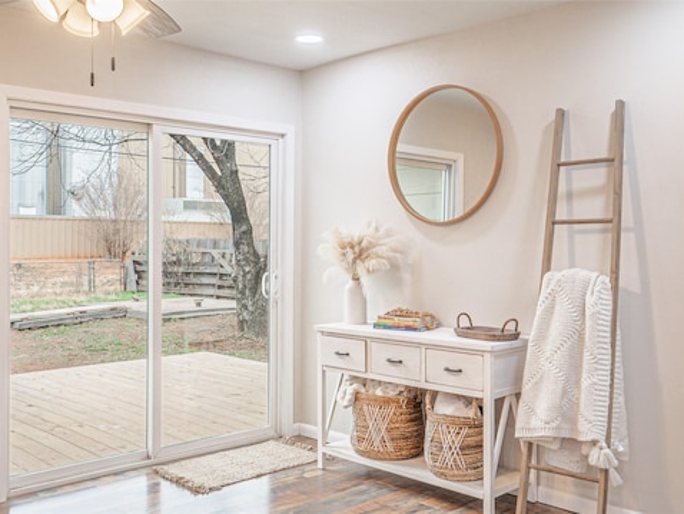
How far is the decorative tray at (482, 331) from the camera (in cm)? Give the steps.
Endpoints: (455, 324), (520, 331)
True size: about 30.9 cm
Size in the image = sqrt((520 - 455)^2 + (331 - 324)^2) = 65 px
Focal length: about 730 px
Distance from the camera = focal length * true size / size in the image = 730 * 30.9 / 65 = 347.0 cm
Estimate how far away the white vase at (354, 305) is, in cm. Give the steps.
Endpoints: (353, 280), (355, 324)
True size: about 25.0 cm
Size in the image = sqrt((355 - 353)^2 + (324 - 280)^2) = 44 px
Distance from the camera = focal length * true size / size in the image = 730 * 25.0 / 44 = 414.8 cm
